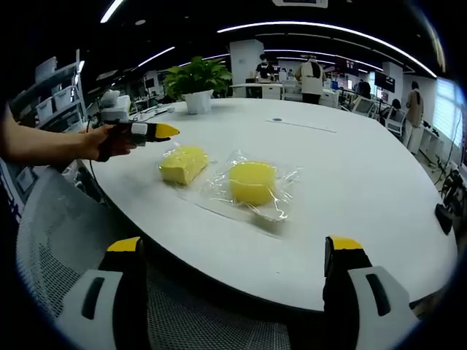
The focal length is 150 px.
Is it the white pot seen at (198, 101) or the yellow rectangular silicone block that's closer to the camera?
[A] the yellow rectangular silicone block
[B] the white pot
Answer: [A] the yellow rectangular silicone block
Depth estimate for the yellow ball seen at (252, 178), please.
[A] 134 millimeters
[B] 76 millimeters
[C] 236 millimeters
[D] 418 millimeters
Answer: [C] 236 millimeters
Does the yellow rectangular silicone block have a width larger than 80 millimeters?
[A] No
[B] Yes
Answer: [B] Yes
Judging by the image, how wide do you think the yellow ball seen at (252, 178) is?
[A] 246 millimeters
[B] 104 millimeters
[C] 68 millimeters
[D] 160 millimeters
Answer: [C] 68 millimeters
